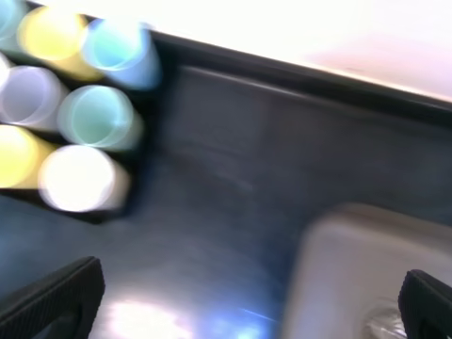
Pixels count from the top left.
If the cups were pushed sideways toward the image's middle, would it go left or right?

right

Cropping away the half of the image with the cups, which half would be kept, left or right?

right

